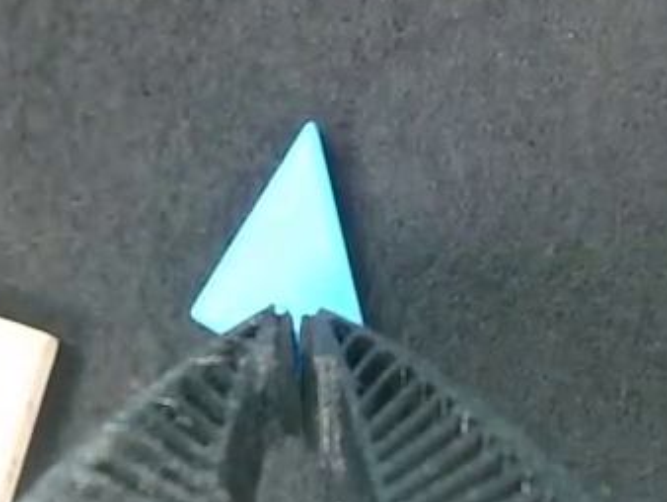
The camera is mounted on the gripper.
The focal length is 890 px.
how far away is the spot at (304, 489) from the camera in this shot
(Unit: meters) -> 0.147 meters.
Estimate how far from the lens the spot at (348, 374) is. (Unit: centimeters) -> 11.3 centimeters.
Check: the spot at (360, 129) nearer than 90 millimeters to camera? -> No.
